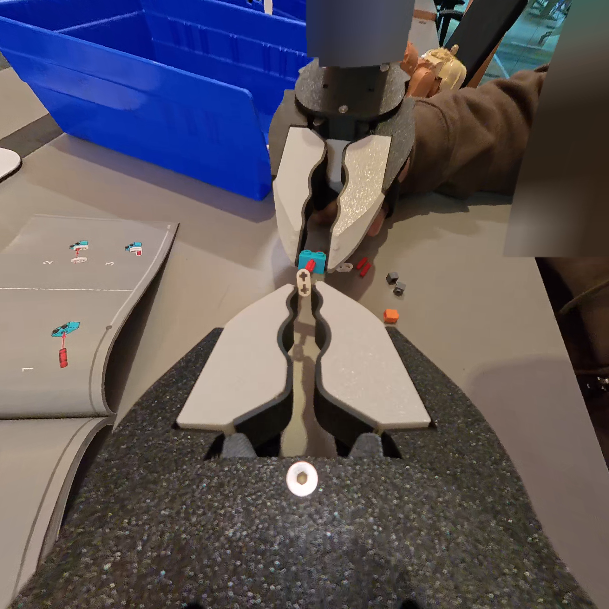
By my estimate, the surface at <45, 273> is 194 mm from the camera.
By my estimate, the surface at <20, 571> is 108 mm from the camera.
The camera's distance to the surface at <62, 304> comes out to 171 mm.
